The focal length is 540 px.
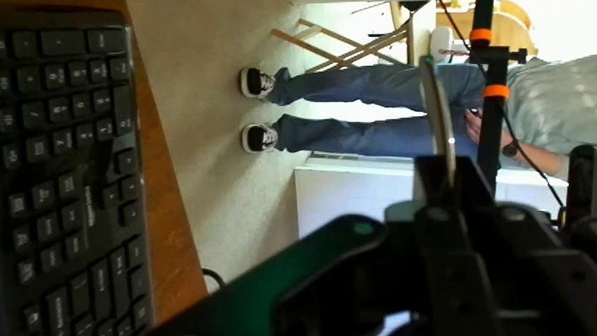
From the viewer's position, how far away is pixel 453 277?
0.10m

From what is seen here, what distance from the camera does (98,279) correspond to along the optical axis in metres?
0.37

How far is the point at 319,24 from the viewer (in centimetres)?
278.1

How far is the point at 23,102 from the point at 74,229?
8.8cm

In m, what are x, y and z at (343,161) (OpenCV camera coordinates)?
(0.226, -0.034, 2.664)

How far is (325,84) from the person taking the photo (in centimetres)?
209.9

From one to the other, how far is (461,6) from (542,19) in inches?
22.30

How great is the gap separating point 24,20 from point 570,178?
1.703ft

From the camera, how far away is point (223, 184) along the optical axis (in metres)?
2.06

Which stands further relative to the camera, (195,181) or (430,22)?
(430,22)

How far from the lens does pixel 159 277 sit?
0.47m

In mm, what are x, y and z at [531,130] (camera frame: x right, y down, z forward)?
(749, -120, 1679)

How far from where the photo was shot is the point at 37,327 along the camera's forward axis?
0.32 m

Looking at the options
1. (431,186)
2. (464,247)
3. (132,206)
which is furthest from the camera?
(132,206)

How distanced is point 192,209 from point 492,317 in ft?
6.05

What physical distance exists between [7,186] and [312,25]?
2.42 meters

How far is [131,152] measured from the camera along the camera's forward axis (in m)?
0.39

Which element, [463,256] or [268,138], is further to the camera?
[268,138]

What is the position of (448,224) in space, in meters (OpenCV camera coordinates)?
(0.034, 0.013, 0.122)

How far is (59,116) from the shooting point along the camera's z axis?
1.067 ft

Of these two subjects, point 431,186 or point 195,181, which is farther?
point 195,181

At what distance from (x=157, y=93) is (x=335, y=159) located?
1.23m

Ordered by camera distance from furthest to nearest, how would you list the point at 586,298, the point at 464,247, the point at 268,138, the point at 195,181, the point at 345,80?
the point at 268,138, the point at 345,80, the point at 195,181, the point at 464,247, the point at 586,298
